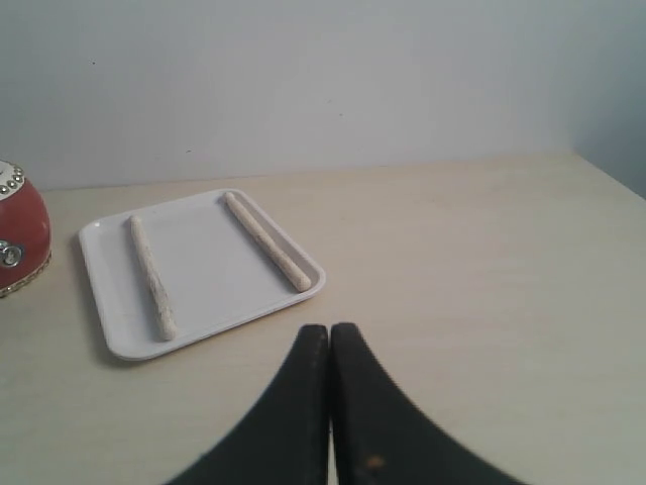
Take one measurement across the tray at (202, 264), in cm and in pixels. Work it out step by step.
True size: about 19.9 cm
Edges: (93, 298), (292, 240)
Size in pixels = sqrt((292 - 93)^2 + (298 - 240)^2) = 207 px
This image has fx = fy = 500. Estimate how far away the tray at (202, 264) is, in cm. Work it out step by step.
Distance = focal length * true size / size in pixels = 500 * 19.9 / 207 = 48.1 cm
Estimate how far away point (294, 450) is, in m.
0.07
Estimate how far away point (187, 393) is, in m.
0.37
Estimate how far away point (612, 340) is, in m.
0.41
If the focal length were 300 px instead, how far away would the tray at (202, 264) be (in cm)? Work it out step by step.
Distance = focal length * true size / size in pixels = 300 * 19.9 / 207 = 28.8 cm
